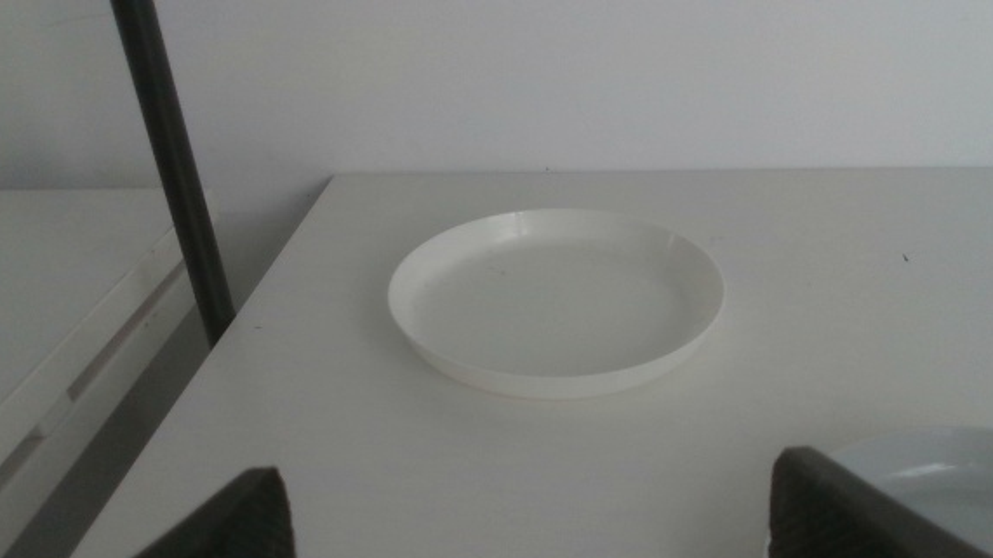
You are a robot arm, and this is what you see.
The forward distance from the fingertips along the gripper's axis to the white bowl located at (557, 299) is 34.6 cm.
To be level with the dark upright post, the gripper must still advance 32.7 cm.
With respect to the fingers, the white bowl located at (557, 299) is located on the right.
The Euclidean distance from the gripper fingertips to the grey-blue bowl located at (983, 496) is 28.2 cm.
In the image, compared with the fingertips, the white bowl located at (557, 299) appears higher.
